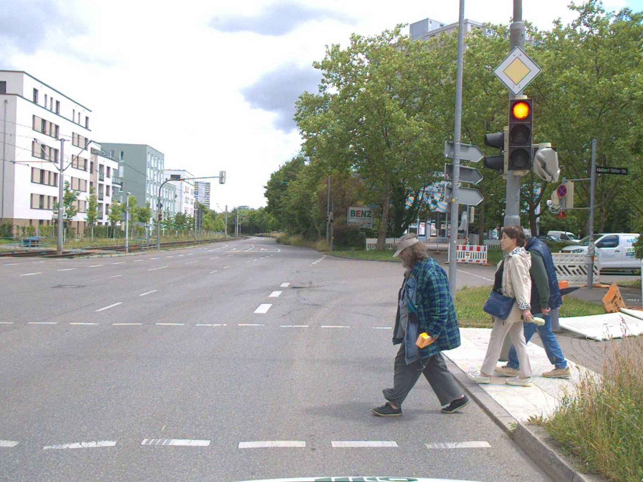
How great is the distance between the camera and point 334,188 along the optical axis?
194ft

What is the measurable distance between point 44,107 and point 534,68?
79.6 meters

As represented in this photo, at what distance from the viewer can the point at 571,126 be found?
37089mm

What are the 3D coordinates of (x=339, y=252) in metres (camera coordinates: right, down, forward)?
(1.30, 0.75, 46.90)

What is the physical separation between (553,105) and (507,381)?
3148 cm

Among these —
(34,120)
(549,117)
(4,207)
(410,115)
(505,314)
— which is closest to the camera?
(505,314)

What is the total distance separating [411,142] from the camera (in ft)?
133

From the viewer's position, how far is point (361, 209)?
2175 inches

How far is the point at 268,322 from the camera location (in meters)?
11.3

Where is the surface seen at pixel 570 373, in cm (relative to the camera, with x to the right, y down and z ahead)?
(271, 137, 700)

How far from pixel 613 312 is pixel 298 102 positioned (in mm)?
35548

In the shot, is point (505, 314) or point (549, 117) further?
point (549, 117)

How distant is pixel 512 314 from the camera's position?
6.43 meters

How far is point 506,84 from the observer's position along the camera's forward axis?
7941 millimetres

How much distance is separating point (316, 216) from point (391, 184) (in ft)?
34.3

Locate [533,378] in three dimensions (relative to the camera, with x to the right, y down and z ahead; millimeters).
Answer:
(2158, 1336, 6588)

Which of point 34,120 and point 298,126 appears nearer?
point 298,126

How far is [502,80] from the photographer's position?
767 centimetres

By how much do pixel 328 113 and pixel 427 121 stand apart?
21.6 ft

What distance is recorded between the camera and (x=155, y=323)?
1108 centimetres

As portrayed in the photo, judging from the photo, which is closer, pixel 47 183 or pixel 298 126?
pixel 298 126

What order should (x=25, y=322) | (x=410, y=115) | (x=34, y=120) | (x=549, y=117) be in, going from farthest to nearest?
(x=34, y=120), (x=410, y=115), (x=549, y=117), (x=25, y=322)

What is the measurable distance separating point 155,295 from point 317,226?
4706 cm
